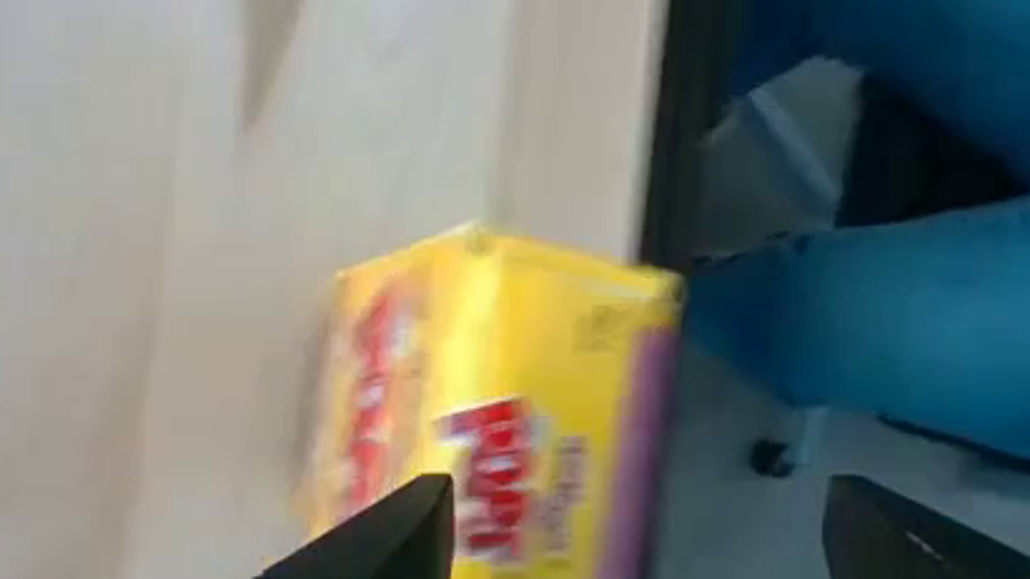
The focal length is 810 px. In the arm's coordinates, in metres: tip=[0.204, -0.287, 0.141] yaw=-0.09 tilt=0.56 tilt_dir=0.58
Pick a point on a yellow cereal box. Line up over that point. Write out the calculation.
Yellow cereal box: at (499, 464)
Going straight down, the gripper lands at: (581, 492)
Offset right in the image ≈ -0.012 m
Offset up in the image ≈ 0.005 m
Image right, in the arm's axes = (cos(yaw), sin(yaw)) = (cos(-0.09), sin(-0.09)) = (0.996, -0.090)
Image up, in the arm's axes = (-sin(yaw), cos(yaw)) = (0.090, 0.996)
Move = offset right × image right + offset up × image up = -0.012 × (0.996, -0.090) + 0.005 × (0.090, 0.996) = (-0.012, 0.006) m
Target = tip + move = (0.204, -0.287) + (-0.012, 0.006) = (0.192, -0.281) m
Distance to move = √((-0.012)² + 0.006²) = 0.013 m
Lined up before the move (within 0.02 m)? 0.013 < 0.02, so yes
